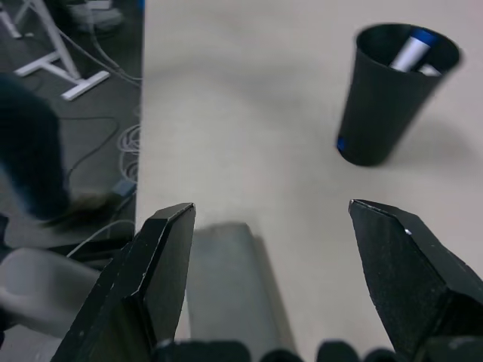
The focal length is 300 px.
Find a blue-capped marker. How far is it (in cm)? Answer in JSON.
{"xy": [419, 41], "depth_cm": 22.4}
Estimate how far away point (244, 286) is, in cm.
20.5
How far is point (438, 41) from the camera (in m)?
0.22
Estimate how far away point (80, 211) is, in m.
0.96
